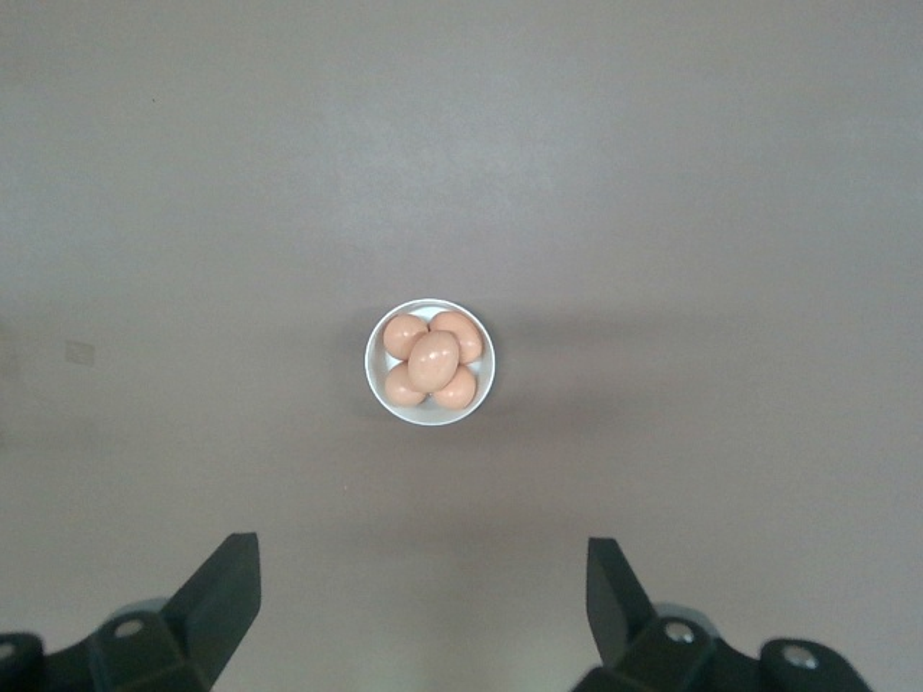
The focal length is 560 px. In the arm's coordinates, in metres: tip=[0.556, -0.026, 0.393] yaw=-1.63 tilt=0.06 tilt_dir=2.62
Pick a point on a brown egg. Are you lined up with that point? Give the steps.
Brown egg: at (450, 320)
Spot straight below the gripper: (460, 349)
Error right in the image ≈ -0.008 m
Error up in the image ≈ 0.025 m
Image right, in the arm's axes = (cos(yaw), sin(yaw)) = (cos(-1.63), sin(-1.63)) = (-0.059, -0.998)
Image up, in the arm's axes = (-sin(yaw), cos(yaw)) = (0.998, -0.059)
Move = error right * image right + error up * image up = -0.008 * (-0.059, -0.998) + 0.025 * (0.998, -0.059) = (0.025, 0.007) m
Target = tip + move = (0.556, -0.026) + (0.025, 0.007) = (0.581, -0.019) m
Distance to move = sqrt(0.025^2 + 0.007^2) = 0.026 m
Lined up (within 0.02 m)? 0.026 >= 0.02, so no
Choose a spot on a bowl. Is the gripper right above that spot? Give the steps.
Bowl: at (380, 361)
Spot straight below the gripper: (460, 349)
Error right in the image ≈ -0.077 m
Error up in the image ≈ -0.015 m
Image right, in the arm's axes = (cos(yaw), sin(yaw)) = (cos(-1.63), sin(-1.63)) = (-0.059, -0.998)
Image up, in the arm's axes = (-sin(yaw), cos(yaw)) = (0.998, -0.059)
Move = error right * image right + error up * image up = -0.077 * (-0.059, -0.998) + (-0.015) * (0.998, -0.059) = (-0.010, 0.078) m
Target = tip + move = (0.556, -0.026) + (-0.010, 0.078) = (0.546, 0.052) m
Distance to move = sqrt((-0.010)^2 + 0.078^2) = 0.079 m
Lined up (within 0.02 m)? 0.079 >= 0.02, so no
